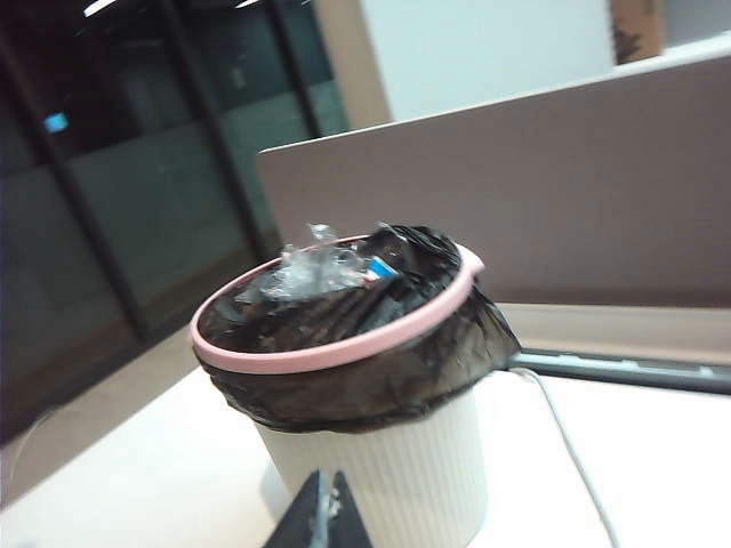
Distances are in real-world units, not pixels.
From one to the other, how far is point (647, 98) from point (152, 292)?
10.115 feet

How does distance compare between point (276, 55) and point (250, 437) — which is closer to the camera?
point (250, 437)

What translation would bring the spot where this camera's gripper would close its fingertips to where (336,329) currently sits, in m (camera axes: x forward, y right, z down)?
(0.278, -0.017, 0.004)

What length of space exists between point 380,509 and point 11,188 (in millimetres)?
2895

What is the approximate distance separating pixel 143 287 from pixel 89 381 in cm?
60.8

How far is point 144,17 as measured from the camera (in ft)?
10.62

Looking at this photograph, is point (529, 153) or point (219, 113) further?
point (219, 113)

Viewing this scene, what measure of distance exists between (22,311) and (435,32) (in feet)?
7.75

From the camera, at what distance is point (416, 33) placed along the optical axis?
76.76 inches

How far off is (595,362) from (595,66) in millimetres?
1804

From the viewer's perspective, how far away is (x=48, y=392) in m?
2.70

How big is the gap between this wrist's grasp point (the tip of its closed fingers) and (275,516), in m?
0.56

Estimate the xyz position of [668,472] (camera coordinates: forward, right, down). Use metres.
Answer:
(0.512, 0.291, 0.196)

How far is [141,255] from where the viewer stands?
3.12 meters

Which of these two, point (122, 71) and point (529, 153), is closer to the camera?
point (529, 153)

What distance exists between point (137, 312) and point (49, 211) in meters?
0.72

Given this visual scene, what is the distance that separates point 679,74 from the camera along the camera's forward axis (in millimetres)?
575

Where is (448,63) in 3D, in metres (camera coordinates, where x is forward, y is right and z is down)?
(2.002, 0.293, -0.803)

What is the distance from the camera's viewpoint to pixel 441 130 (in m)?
0.75

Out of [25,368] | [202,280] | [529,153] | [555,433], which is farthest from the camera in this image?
[202,280]

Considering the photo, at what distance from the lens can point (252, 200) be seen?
3802mm

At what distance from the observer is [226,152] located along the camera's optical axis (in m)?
3.57

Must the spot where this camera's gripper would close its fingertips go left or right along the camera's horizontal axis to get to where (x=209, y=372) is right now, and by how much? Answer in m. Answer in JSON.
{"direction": "left", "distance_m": 0.121}

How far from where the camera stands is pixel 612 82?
612mm

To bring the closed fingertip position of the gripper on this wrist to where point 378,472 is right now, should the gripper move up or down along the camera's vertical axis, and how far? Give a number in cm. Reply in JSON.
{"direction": "down", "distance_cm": 11.8}

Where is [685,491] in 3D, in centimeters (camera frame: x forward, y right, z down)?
(48.7, 29.4, 20.5)

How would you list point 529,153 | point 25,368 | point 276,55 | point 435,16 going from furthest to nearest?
point 276,55 → point 25,368 → point 435,16 → point 529,153
